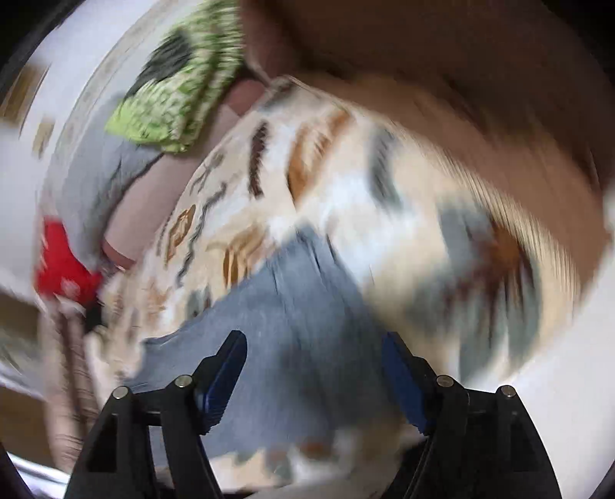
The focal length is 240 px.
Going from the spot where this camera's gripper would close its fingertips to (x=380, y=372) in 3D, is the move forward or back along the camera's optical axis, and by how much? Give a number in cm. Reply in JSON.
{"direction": "forward", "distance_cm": 4.9}

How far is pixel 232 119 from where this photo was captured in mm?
506

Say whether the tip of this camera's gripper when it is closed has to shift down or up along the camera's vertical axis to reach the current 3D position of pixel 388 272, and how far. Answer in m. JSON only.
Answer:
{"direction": "up", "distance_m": 0.035}

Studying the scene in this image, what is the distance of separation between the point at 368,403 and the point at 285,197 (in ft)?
0.90

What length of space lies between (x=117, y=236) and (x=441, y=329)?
90.5 centimetres

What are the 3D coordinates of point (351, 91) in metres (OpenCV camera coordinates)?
(0.070, -0.322, 0.330)

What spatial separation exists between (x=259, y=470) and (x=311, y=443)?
0.10 m

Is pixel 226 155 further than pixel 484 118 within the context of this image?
Yes

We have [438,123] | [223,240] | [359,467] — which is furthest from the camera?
[223,240]

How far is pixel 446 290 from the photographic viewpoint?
17.0cm

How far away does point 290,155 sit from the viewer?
351 millimetres

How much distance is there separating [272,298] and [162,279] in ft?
1.31

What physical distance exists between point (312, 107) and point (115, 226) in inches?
28.28

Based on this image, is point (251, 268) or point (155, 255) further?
point (155, 255)

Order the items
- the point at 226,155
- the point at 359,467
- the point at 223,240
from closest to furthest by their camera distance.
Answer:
the point at 359,467 → the point at 223,240 → the point at 226,155

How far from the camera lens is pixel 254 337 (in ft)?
0.86

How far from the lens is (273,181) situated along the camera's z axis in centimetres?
35.0

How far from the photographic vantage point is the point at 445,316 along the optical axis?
6.46 inches

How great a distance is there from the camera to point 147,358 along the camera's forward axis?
14.31 inches

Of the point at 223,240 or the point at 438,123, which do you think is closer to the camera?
the point at 438,123

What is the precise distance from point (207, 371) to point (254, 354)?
0.19 m

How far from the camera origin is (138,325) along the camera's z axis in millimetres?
513

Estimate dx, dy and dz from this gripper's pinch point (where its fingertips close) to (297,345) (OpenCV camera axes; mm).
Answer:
(-16, 38, 99)

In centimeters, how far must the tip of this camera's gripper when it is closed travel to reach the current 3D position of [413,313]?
9.6

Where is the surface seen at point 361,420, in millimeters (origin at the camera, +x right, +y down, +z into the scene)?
(43, 130, 173)

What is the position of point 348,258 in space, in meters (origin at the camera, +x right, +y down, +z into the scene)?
(0.036, -0.012, 0.231)

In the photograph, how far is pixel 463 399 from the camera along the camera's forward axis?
0.06 metres
